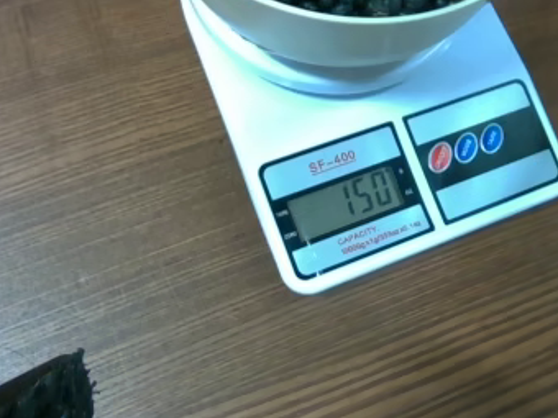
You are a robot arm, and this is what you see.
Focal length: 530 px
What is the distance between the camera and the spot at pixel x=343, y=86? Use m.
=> 0.243
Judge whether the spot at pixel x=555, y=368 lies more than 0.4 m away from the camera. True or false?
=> False.
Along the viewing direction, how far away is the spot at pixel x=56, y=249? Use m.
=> 0.259
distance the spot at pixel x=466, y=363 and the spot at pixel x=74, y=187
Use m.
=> 0.203
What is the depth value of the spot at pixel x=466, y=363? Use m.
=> 0.241
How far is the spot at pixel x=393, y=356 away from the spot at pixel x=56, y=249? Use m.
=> 0.162
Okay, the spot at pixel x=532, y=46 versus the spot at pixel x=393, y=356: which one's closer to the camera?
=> spot at pixel x=393, y=356
